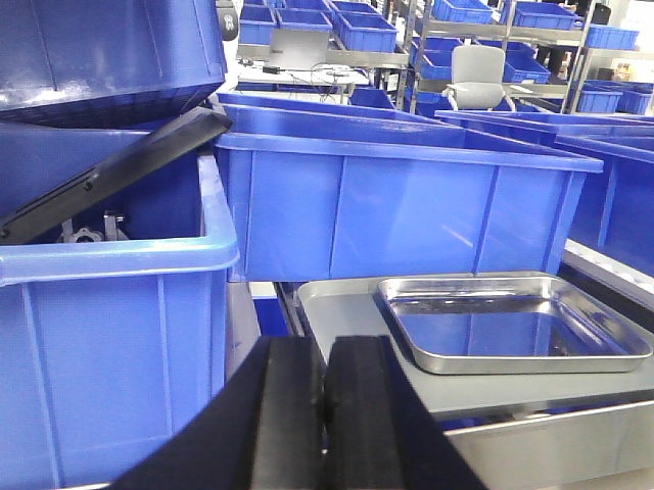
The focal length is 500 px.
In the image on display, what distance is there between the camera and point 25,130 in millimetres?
653

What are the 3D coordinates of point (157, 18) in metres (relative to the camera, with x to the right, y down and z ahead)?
(-0.213, -0.279, 0.694)

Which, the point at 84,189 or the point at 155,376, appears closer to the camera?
the point at 155,376

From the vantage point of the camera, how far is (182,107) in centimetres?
80.3

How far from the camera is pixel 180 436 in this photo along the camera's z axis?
7.9 cm

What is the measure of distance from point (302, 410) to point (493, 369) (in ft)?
1.423

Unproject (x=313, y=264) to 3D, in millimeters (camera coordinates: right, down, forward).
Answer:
(-1, 50, 611)

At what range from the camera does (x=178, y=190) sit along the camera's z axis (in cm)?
68.3

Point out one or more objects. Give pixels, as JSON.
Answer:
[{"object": "trays", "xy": [515, 325]}]

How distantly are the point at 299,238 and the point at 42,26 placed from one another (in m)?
0.426

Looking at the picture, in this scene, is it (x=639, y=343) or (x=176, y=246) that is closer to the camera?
(x=176, y=246)

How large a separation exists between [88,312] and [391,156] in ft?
1.262

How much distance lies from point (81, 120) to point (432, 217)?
519 mm

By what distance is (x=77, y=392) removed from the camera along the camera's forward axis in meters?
0.304

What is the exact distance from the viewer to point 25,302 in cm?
27.3

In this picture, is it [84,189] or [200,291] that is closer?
[200,291]

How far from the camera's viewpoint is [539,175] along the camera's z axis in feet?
2.100

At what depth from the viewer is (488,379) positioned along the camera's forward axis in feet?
1.541
